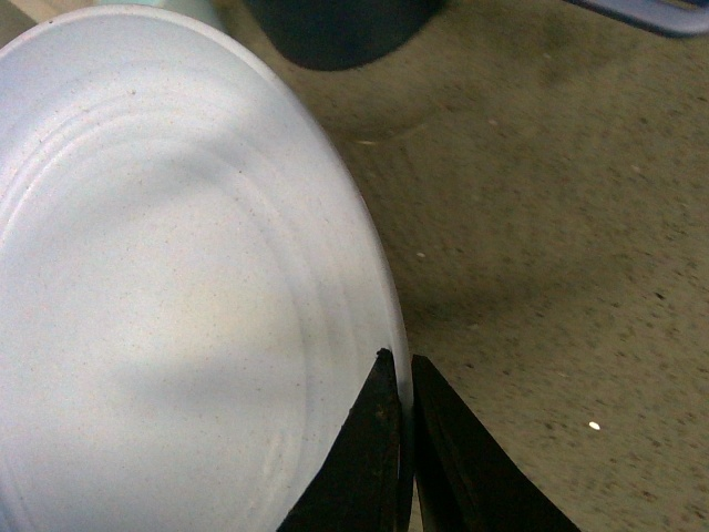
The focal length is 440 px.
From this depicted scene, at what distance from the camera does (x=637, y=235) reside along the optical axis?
0.240 m

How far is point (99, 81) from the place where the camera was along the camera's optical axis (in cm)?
14.8

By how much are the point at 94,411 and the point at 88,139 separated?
0.097 meters

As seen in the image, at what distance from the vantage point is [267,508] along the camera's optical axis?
0.124m

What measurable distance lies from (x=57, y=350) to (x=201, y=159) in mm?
90

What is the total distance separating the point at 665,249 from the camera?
23.4 cm

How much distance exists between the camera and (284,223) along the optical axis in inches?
4.93

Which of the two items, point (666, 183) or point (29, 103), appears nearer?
point (29, 103)

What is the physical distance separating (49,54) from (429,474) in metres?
0.171

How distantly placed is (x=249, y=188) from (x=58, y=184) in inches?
3.43

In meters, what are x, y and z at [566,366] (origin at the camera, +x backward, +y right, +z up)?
(-0.232, 0.112, -0.050)

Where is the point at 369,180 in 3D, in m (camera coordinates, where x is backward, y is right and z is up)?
(-0.306, 0.010, 0.063)

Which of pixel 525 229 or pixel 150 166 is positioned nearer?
pixel 150 166

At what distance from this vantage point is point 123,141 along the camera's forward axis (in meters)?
0.153

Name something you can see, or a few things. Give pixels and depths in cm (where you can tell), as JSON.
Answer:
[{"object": "blue plate", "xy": [167, 278], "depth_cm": 14.1}, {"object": "dark pot", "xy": [334, 27]}]

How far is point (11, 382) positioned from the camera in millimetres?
165

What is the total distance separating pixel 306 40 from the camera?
0.306m
